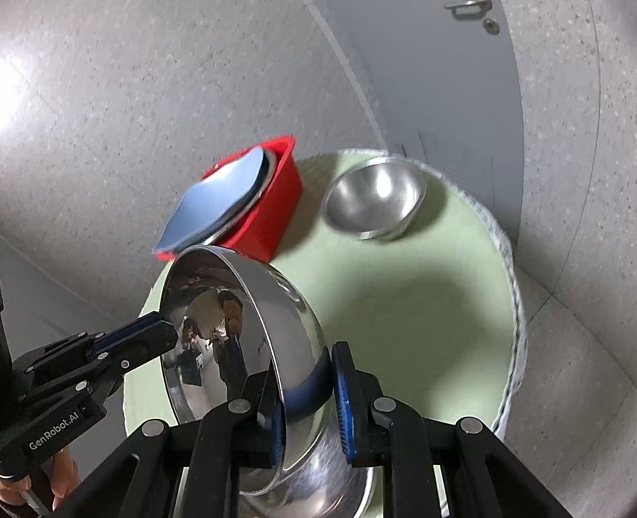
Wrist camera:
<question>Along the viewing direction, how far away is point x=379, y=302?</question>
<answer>27.0 cm.</answer>
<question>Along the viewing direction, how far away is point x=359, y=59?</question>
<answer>116.0 cm.</answer>
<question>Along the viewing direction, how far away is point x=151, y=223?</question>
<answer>125.4 cm.</answer>
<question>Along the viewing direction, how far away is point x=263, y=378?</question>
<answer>9.2 cm.</answer>
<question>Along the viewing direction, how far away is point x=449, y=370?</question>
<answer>20.1 cm.</answer>
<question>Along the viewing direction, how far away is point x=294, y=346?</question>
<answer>9.7 cm.</answer>
